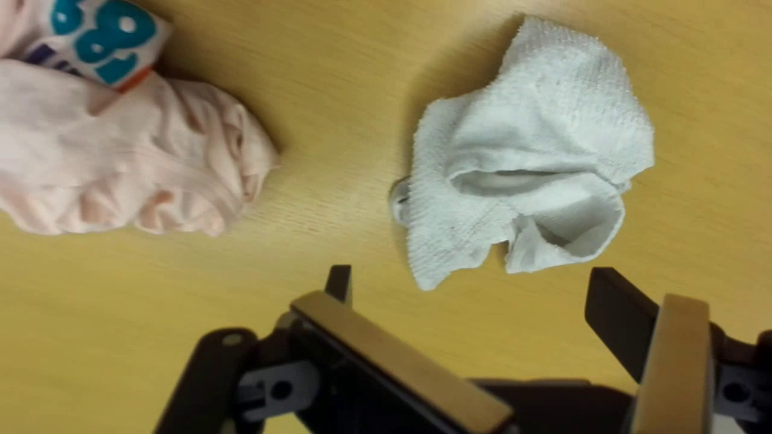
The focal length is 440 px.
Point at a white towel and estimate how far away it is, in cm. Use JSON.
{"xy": [543, 121], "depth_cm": 29.4}
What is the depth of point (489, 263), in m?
0.40
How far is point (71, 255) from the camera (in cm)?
40.0
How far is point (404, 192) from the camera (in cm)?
35.7
